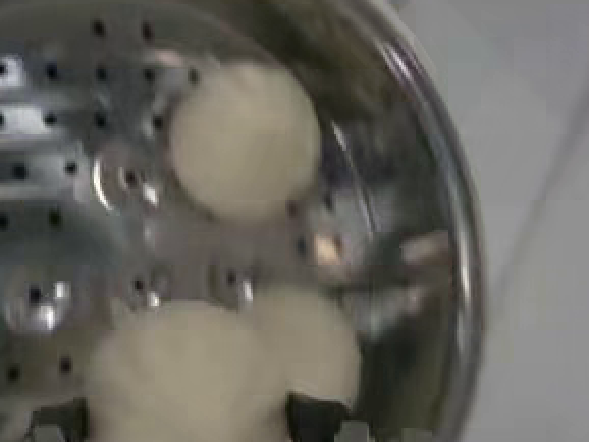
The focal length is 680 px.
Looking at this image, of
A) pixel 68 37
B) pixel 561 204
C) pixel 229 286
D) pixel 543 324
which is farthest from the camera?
pixel 561 204

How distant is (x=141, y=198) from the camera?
31.8 centimetres

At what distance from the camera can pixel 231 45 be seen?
349mm

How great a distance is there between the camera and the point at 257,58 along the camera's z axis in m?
0.356

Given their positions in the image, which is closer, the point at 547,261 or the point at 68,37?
the point at 68,37

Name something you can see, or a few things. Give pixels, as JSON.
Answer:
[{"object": "steamed baozi", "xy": [186, 388]}]

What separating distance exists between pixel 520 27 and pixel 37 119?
0.495m

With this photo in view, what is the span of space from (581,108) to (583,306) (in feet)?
0.682

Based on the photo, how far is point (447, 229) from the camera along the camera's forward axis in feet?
1.103

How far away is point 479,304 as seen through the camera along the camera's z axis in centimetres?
32.3

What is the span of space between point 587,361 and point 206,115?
40.8 cm

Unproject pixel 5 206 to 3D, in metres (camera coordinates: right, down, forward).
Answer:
(-0.128, -0.007, 0.283)

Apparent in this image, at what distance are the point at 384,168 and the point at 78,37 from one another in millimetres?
165

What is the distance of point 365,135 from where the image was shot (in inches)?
14.11

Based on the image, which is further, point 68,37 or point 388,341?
point 388,341

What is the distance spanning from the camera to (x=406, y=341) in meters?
0.336

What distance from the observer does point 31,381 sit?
0.285 metres

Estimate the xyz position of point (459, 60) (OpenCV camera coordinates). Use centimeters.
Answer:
(13.5, -13.5, 61.7)
